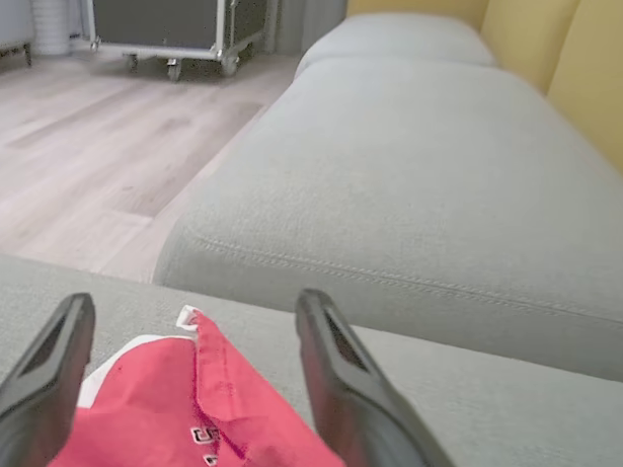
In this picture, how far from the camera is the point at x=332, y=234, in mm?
524 mm.

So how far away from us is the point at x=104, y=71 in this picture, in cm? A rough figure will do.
260 cm.

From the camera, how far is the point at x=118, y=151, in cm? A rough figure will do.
159 cm.

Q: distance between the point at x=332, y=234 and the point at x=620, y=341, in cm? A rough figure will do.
26 cm.

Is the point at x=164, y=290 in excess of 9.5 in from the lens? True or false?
True.

